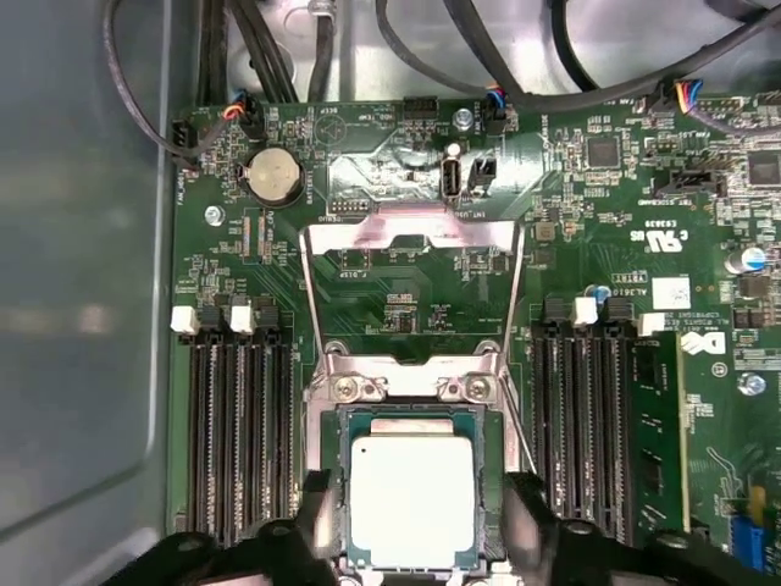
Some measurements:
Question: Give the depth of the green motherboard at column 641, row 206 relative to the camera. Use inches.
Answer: In this image, the depth of the green motherboard at column 641, row 206 is roughly 7.0 inches.

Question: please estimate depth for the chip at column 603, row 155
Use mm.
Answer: Looking through the camera, the chip at column 603, row 155 is about 179 millimetres away.

